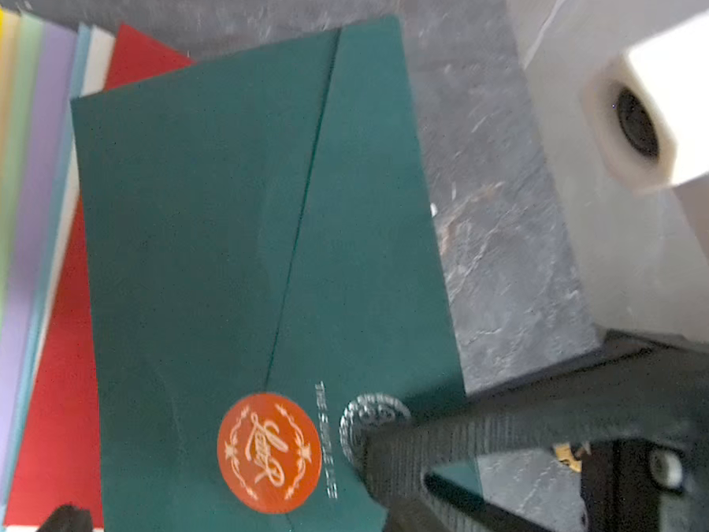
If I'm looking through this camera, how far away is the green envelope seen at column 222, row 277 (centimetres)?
I'd estimate 14.2 cm.
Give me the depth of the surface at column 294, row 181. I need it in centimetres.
Its depth is about 14.4 cm.
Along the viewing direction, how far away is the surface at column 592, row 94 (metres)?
The camera is 0.169 m from the surface at column 592, row 94.
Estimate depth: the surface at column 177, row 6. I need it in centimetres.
Its depth is about 29.7 cm.
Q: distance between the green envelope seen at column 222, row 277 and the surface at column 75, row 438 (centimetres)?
It comes to 13.5 cm.
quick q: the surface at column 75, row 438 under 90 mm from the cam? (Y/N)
N
